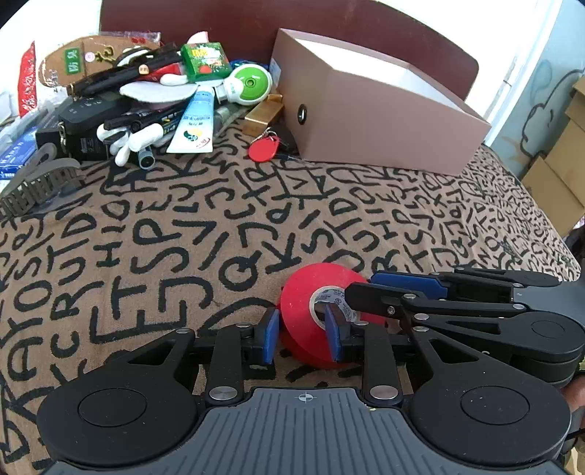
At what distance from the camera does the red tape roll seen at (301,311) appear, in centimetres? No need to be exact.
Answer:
16
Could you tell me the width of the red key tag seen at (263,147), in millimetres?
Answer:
35
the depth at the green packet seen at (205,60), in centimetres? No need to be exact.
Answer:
29
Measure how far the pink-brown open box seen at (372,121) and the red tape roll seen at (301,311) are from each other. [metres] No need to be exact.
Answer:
0.24
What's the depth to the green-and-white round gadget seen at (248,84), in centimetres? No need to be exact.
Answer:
32
